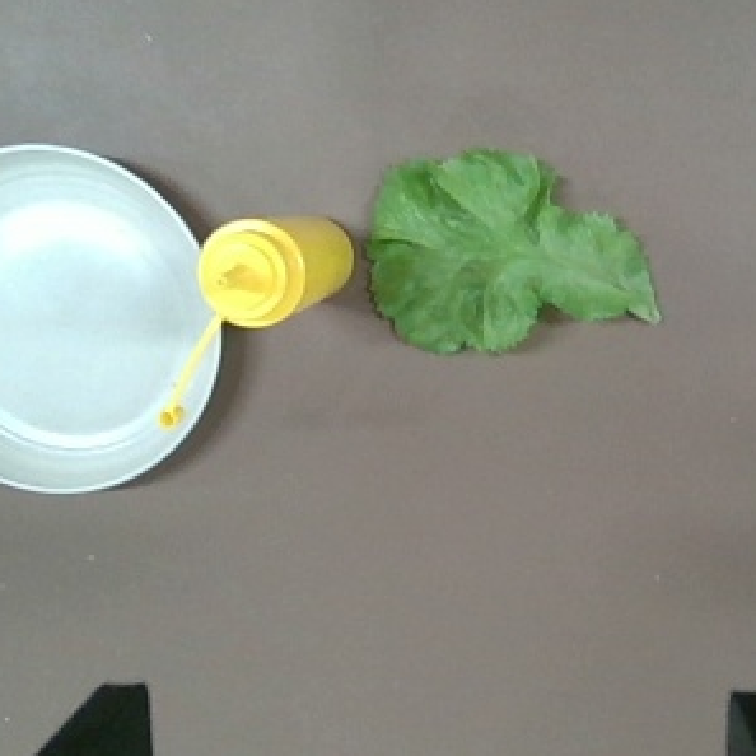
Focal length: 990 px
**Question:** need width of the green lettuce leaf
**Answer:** roughly 13.8 centimetres

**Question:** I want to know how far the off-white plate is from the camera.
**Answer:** roughly 56.9 centimetres

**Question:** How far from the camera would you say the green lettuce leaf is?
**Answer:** roughly 54.3 centimetres

